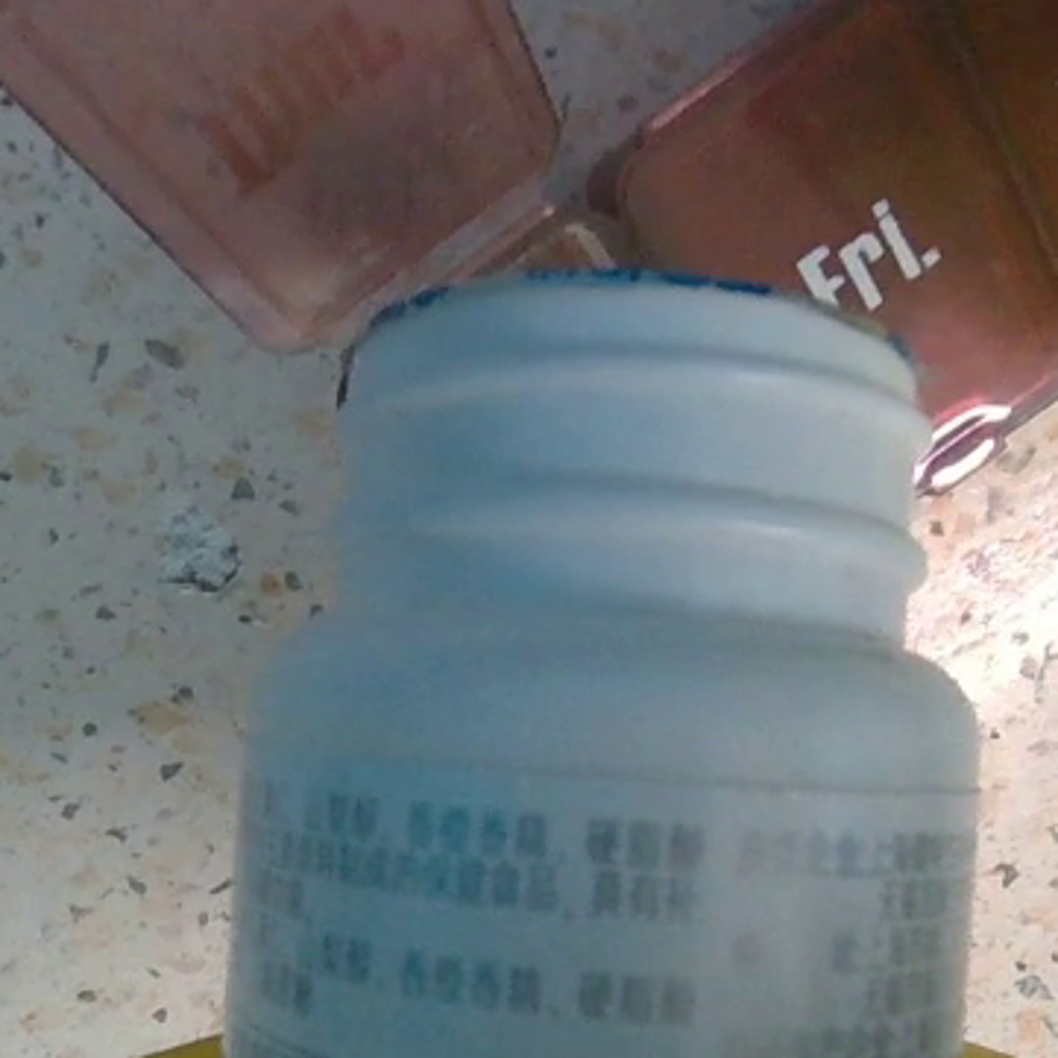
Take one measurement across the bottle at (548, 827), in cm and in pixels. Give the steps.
Real size ~ 4.0 cm
Edge pixels: (245, 807), (970, 856)
Size in pixels = sqrt((970 - 245)**2 + (856 - 807)**2) = 727 px
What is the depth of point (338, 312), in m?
0.088
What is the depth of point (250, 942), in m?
0.063
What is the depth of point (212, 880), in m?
0.129
